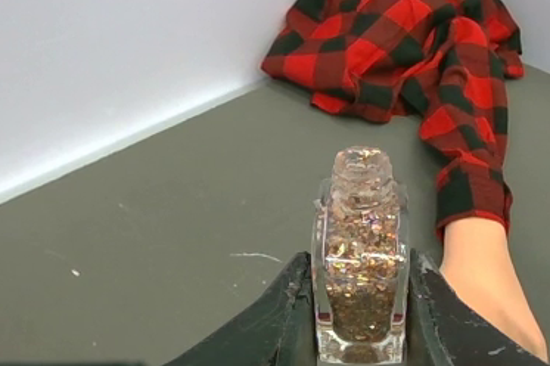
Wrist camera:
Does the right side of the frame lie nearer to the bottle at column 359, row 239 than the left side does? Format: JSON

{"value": "yes"}

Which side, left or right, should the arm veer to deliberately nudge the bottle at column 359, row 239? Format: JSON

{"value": "right"}

